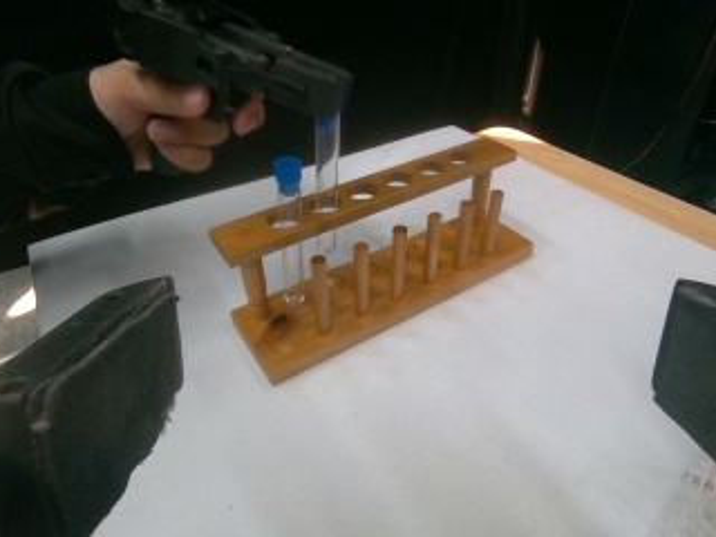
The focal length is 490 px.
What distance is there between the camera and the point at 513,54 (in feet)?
4.797

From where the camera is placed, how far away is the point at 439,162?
1.208 ft

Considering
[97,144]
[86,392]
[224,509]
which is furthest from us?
[97,144]

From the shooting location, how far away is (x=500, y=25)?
146.3 cm

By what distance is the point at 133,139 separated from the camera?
32.8cm

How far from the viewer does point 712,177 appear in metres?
1.480

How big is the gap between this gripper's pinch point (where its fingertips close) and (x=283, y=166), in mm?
186

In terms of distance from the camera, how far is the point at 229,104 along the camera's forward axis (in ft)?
1.018

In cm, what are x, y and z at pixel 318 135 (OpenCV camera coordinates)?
(-2.3, -8.0, 29.3)

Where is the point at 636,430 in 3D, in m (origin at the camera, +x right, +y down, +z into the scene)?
(0.160, 0.093, 0.274)

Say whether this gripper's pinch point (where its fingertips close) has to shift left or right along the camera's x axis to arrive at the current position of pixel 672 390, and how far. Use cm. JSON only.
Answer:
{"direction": "right", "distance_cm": 4.2}

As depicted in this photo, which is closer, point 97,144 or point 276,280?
point 97,144

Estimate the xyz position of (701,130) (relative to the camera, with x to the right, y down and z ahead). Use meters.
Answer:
(1.047, -0.419, 1.455)

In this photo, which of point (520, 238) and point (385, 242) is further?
point (385, 242)

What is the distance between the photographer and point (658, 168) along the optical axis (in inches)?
57.45

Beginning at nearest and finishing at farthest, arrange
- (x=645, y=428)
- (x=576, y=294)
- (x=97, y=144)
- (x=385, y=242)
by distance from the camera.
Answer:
1. (x=645, y=428)
2. (x=97, y=144)
3. (x=576, y=294)
4. (x=385, y=242)

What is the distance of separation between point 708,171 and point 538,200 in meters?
1.391

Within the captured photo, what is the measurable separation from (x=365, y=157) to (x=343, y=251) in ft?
0.625

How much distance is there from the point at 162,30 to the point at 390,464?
0.262 metres

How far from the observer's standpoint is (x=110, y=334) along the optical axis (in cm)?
6.8

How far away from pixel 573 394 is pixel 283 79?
25.4 cm

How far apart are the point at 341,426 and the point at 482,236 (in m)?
0.202

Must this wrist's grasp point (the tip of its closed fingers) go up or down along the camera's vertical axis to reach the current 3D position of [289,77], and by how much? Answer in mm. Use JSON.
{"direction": "up", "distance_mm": 115}

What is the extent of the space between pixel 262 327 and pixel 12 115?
20.5 centimetres

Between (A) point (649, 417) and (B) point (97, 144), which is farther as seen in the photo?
(B) point (97, 144)

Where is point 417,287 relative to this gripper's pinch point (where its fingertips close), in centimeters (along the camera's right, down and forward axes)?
(3.3, 0.6, 24.7)

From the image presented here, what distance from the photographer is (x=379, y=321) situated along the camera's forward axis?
1.100ft
